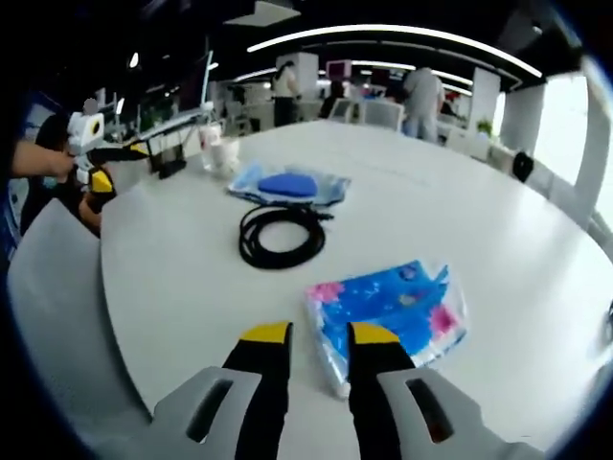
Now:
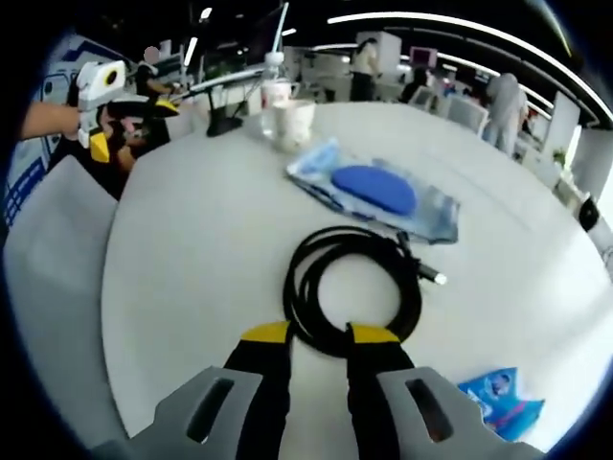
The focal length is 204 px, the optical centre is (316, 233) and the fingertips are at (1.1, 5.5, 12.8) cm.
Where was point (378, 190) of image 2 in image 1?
[290, 186]
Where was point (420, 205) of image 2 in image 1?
[319, 188]
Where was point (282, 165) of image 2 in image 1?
[223, 187]
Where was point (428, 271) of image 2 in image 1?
[323, 217]
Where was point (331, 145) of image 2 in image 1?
[256, 165]
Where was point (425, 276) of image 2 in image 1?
[323, 218]
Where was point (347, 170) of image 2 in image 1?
[268, 179]
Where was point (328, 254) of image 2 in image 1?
[261, 222]
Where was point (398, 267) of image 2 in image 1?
[305, 220]
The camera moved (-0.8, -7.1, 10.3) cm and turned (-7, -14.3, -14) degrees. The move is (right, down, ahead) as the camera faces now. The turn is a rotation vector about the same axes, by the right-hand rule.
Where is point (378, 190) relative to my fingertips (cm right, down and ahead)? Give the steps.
Same point in image 1: (290, 186)
Lens distortion: small
Corrected for the turn = (290, 186) rotated by (7, 14.3, 14) degrees = (357, 160)
Parallax in y = 160 - 190 = -30 px
Pixels from centre = 160 - 233 = -73 px
Depth = (focal length · move down - pixels from centre · move ahead) / parallax = (204 · (-7.1) - (-73) · 10.3) / (-30) = (-1448.4 - (-751.9)) / (-30) = -696.5 / (-30) = 23.2 cm
Right of the camera ≈ 7.5 cm
Down from the camera ≈ -5.2 cm
Offset = (right, down, depth) - fingertips = (7.5, -5.2, 23.2) - (1.1, 5.5, 12.8) = (6.4, -10.7, 10.4) cm
Is that point where the fingertips would close? no
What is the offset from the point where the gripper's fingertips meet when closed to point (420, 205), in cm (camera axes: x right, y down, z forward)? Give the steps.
Same point in image 1: (319, 188)
Lens distortion: small
Corrected for the turn = (319, 188) rotated by (7, 14.3, 14) degrees = (387, 167)
Parallax in y = 167 - 205 = -38 px
Pixels from centre = 167 - 233 = -66 px
Depth = (focal length · move down - pixels from centre · move ahead) / parallax = (204 · (-7.1) - (-66) · 10.3) / (-38) = (-1448.4 - (-679.8)) / (-38) = -768.6 / (-38) = 20.2 cm
Right of the camera ≈ 11.4 cm
Down from the camera ≈ -3.1 cm
Offset = (right, down, depth) - fingertips = (11.4, -3.1, 20.2) - (1.1, 5.5, 12.8) = (10.3, -8.6, 7.4) cm
Is that point where the fingertips would close? no
